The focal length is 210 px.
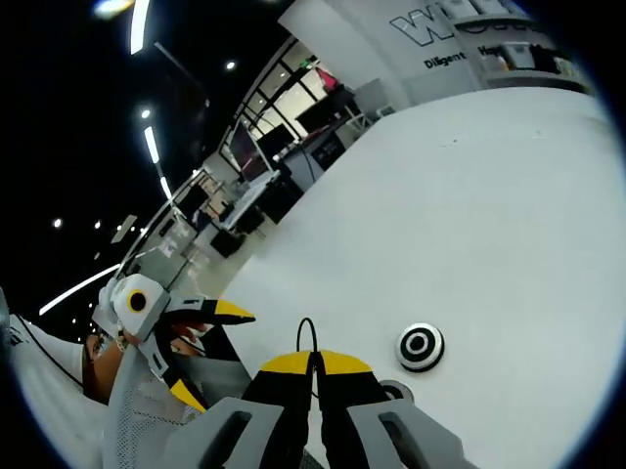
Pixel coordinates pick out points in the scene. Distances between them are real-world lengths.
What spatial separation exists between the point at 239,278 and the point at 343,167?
477mm

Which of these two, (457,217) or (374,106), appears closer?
(457,217)

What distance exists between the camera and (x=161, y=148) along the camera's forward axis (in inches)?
107.07

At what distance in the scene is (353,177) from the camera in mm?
529

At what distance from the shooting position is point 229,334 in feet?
1.214

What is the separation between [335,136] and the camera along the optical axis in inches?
79.03

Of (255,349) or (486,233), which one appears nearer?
(486,233)

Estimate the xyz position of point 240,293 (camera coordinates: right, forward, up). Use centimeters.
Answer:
(-18.2, 47.0, -10.7)

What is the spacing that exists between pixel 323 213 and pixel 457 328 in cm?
39.2

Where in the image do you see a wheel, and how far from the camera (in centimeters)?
(421, 346), 13.9 centimeters

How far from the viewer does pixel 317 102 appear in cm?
254.5

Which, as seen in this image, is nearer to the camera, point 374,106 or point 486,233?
point 486,233

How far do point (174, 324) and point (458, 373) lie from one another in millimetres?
329

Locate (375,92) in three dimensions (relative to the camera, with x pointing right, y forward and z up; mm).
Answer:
(621, 1627, 1641)

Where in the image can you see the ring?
[309, 337]

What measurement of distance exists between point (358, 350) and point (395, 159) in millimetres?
443

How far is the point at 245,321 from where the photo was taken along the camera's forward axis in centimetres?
21.0

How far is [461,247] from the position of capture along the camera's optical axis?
192 millimetres

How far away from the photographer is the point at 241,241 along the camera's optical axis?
353.7 cm
